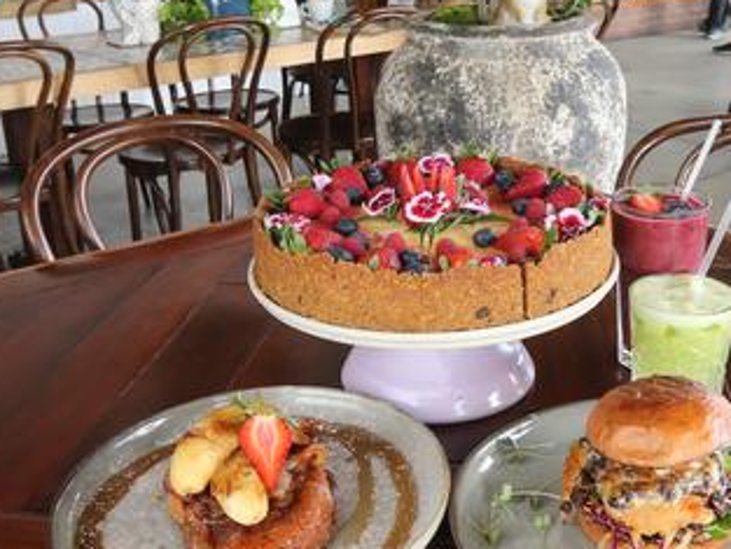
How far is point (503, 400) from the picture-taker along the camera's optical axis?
105 cm

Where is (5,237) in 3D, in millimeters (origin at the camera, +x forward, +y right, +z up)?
(3948, -1385, 148)

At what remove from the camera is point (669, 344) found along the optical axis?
99 cm

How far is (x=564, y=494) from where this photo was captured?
82 centimetres

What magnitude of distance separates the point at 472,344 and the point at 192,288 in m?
0.57

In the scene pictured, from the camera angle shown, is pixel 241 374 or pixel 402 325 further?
pixel 241 374

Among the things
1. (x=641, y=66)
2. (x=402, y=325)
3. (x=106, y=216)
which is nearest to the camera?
(x=402, y=325)

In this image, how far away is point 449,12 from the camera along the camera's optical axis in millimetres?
1842

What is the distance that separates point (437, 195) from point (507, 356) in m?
0.20

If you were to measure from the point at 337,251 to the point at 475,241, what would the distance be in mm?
151

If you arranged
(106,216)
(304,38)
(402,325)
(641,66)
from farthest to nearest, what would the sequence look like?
(641,66) > (106,216) > (304,38) > (402,325)

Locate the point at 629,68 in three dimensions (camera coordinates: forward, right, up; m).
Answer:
(6.67, 1.85, 1.44)

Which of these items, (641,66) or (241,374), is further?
(641,66)

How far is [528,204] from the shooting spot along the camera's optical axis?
1115 mm

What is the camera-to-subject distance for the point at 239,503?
77 centimetres

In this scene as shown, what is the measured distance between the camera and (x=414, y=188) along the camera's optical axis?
3.72 feet

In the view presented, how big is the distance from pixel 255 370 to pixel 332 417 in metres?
0.22

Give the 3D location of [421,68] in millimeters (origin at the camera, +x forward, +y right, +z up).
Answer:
(1653, 96, 350)

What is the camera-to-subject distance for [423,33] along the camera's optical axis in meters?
1.66

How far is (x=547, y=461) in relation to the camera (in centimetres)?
91

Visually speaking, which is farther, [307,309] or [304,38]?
[304,38]

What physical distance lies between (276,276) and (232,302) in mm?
307

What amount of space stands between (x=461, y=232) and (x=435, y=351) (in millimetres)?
138
